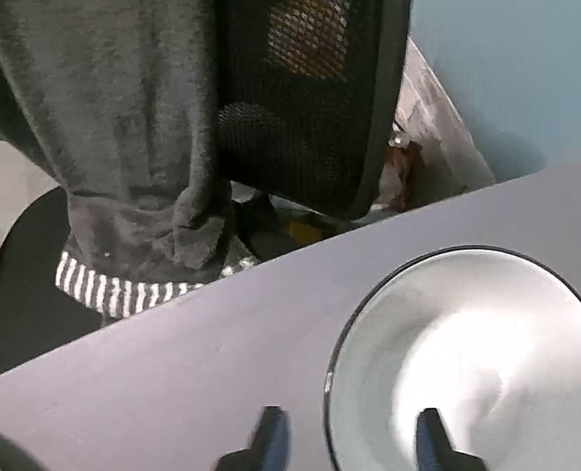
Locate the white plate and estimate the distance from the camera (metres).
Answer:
(479, 389), 0.159 metres

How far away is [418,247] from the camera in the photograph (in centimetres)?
20.5

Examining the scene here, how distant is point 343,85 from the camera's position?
203 mm

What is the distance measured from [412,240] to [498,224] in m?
0.050

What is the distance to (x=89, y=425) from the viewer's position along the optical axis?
0.187 meters

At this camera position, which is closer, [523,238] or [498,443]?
[498,443]

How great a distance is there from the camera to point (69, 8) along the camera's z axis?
0.716 feet

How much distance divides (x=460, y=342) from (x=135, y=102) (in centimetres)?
26.5

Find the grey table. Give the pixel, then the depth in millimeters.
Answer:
(186, 369), 194 millimeters

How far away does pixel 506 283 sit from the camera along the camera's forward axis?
5.63 inches

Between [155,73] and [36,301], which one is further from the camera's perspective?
[36,301]

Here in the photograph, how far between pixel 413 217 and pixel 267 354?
0.331 feet

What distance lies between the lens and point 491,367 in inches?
6.26

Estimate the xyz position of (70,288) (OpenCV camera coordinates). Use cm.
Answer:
(-24.5, 4.9, 42.1)

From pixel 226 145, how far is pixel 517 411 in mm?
278

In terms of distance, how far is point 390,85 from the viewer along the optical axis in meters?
0.178

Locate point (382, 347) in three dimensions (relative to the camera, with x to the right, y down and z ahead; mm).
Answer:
(37, 45, 162)

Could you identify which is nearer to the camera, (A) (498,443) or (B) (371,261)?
(A) (498,443)

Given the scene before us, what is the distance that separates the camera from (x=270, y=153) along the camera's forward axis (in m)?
0.324
